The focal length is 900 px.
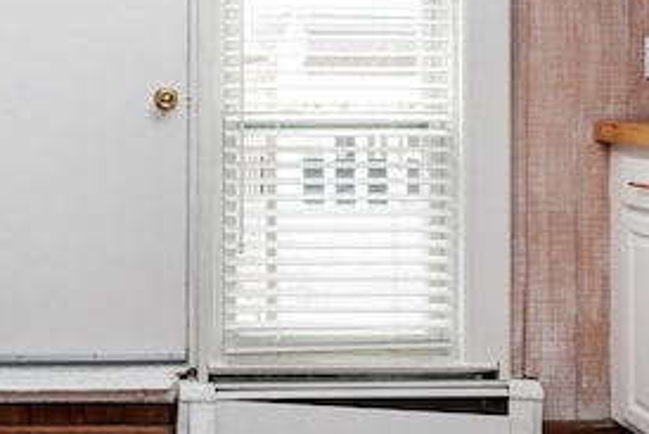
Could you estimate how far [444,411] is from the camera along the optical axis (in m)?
2.58

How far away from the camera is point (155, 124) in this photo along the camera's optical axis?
2.35m

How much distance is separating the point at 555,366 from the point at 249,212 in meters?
0.93

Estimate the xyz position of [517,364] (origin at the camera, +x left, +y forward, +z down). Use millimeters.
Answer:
(-506, 2628, 388)

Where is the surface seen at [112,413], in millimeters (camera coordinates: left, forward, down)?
(567, 2401, 523)

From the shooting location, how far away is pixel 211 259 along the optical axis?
242 cm

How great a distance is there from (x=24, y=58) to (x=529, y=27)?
1368mm

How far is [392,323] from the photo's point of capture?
99.9 inches

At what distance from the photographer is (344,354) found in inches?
99.1

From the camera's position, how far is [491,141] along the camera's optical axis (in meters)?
2.51

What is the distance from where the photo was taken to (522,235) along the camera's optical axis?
259cm

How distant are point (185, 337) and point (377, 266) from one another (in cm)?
55

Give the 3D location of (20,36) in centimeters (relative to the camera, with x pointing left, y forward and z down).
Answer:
(80, 224, -47)

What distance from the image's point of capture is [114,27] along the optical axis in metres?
2.29

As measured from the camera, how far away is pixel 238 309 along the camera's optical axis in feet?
8.06

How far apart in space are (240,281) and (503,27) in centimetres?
98

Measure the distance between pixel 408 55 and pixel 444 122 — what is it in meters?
0.21

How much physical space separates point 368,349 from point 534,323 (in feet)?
1.51
